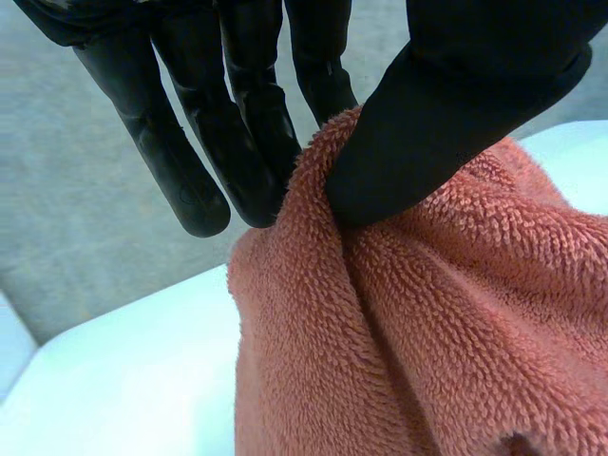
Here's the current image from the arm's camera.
<question>How far is pixel (157, 330) from me, looking through this camera? Tell me briefly.</question>
<answer>Somewhere near 554 mm.</answer>
<question>how far away is pixel (22, 388) from the camera in this shot
Answer in a sentence.</question>
<answer>It's roughly 514 mm from the lens.</answer>
<question>Which sits further from the lens, pixel (183, 351) or pixel (561, 134)? Answer in a sentence.</question>
<answer>Pixel (561, 134) is further.</answer>
<question>Quick one: depth of pixel (107, 315)? Tell me briefly.</question>
<answer>660 mm from the camera.</answer>
<question>What's the camera depth reading for pixel (185, 284)? Answer in a sentence.</question>
<answer>I'd say 684 mm.</answer>
<question>Report the depth value at pixel (50, 85). Answer in a sentence.</question>
<answer>It's about 569 mm away.</answer>
